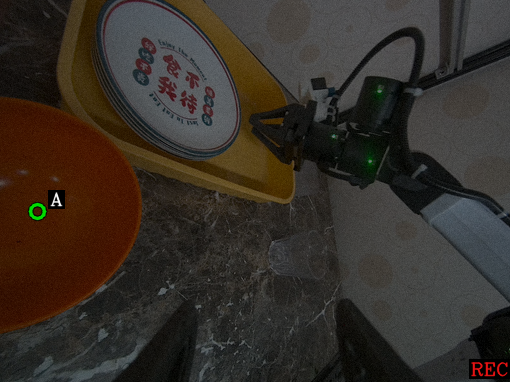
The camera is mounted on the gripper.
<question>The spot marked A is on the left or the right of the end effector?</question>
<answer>left</answer>
